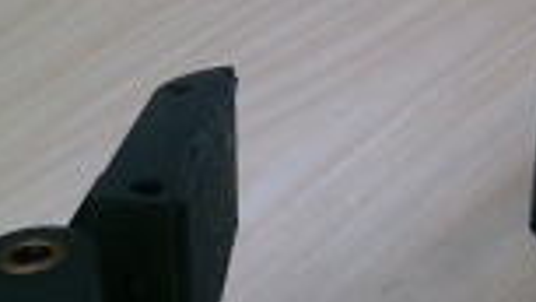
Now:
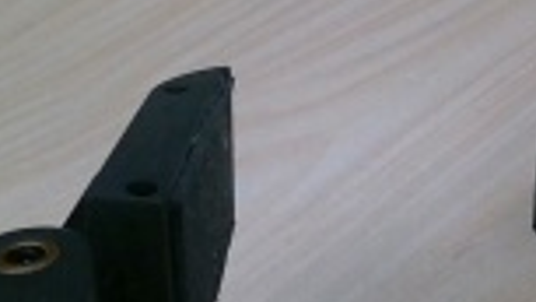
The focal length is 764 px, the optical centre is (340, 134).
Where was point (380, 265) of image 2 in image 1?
out of view
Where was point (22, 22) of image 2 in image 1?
out of view
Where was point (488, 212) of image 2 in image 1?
[415, 245]
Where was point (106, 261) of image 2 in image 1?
on the gripper
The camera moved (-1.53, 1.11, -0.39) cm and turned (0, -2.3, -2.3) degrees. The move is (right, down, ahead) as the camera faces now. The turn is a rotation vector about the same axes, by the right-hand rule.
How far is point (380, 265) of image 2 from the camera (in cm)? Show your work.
Same point in image 1: out of view, so can't triangulate
Estimated depth ~ 23.1 cm
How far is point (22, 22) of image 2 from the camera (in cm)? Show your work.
Same point in image 1: out of view, so can't triangulate
Estimated depth ~ 28.2 cm
